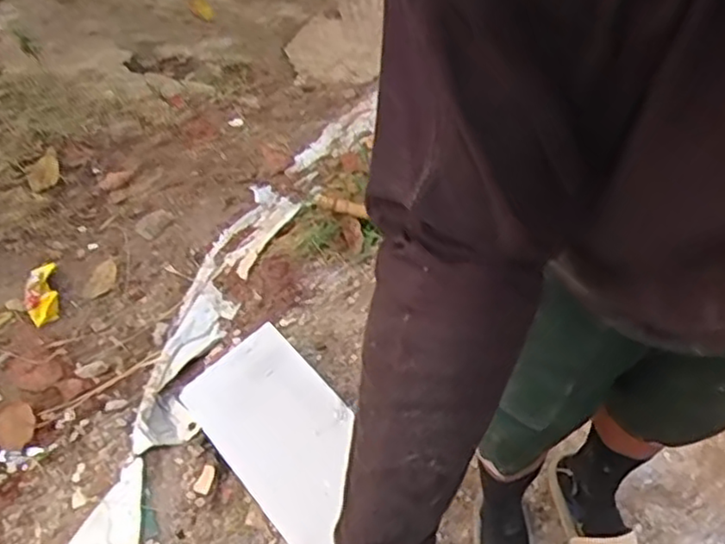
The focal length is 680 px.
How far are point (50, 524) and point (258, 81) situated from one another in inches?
53.51

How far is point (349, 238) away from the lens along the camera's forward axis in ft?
5.010

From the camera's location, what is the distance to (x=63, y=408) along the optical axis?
1.313 meters

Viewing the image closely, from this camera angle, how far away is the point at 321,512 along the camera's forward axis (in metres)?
1.000

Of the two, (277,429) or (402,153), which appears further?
(277,429)

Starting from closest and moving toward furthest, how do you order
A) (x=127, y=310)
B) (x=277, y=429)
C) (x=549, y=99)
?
(x=549, y=99) → (x=277, y=429) → (x=127, y=310)

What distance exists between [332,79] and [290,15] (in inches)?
12.75

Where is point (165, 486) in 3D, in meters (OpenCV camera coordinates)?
(-0.329, 0.360, 1.140)

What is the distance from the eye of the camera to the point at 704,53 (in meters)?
0.221

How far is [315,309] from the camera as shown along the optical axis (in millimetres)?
1363

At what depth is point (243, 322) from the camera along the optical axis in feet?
4.618

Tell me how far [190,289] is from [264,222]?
0.245m

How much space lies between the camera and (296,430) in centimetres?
108.1

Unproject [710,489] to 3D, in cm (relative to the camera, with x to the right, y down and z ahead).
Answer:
(61.9, 38.6, 118.3)

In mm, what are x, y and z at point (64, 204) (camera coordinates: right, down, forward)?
(-729, -164, 1678)

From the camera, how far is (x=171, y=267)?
155.3 cm

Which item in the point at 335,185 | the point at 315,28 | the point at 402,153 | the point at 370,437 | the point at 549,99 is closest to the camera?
the point at 549,99

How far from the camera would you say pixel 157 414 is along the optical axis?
1240 mm

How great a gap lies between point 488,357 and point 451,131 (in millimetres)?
139

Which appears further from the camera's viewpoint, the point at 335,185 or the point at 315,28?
the point at 315,28

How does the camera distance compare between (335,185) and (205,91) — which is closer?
(335,185)

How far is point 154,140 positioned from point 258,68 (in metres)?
0.433

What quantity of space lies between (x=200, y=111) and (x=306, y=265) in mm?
718
